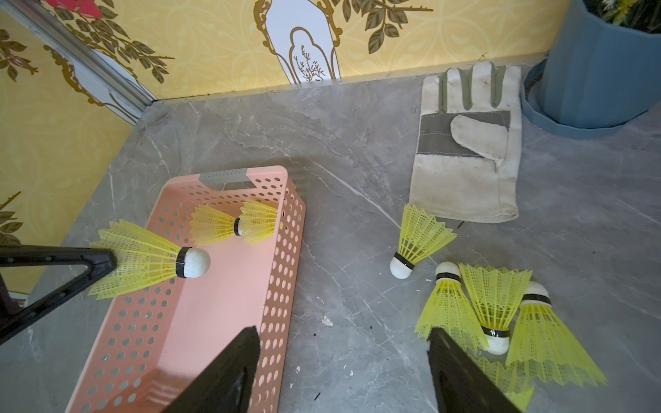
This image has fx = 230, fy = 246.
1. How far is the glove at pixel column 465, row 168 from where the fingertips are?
30.6 centimetres
